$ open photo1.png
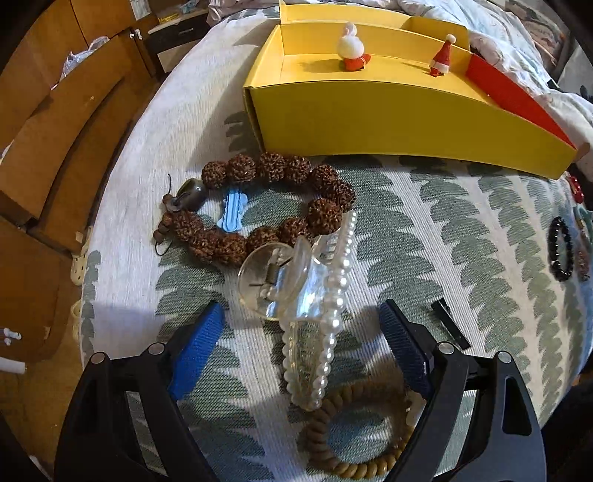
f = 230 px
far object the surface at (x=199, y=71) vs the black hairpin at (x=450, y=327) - The surface at (x=199, y=71).
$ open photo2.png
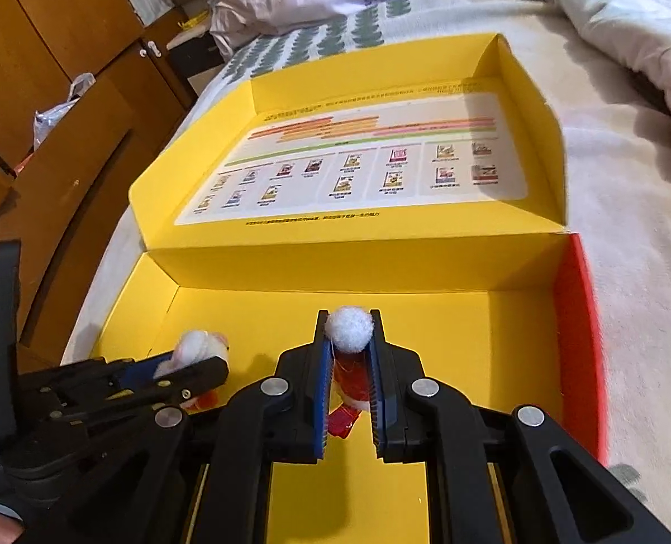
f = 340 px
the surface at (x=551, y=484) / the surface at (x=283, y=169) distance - 285 mm.
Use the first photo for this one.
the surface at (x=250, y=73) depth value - 108 mm.
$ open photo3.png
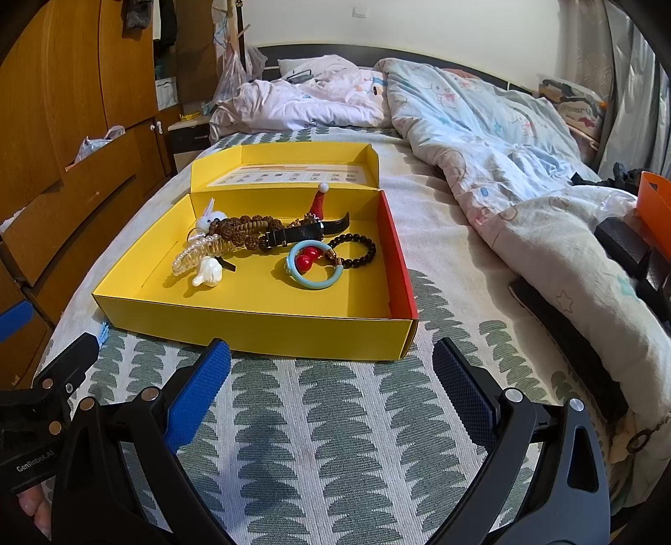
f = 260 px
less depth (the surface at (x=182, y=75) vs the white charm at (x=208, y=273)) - The white charm at (x=208, y=273).
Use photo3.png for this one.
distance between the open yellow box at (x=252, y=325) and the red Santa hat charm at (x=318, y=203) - 209 mm.
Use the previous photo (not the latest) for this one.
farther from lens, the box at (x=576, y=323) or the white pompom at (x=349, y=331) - The box.
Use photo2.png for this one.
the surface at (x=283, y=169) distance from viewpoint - 286 mm.
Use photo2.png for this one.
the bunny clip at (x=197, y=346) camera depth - 207 mm.
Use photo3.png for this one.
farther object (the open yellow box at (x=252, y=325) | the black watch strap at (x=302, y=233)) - The black watch strap.
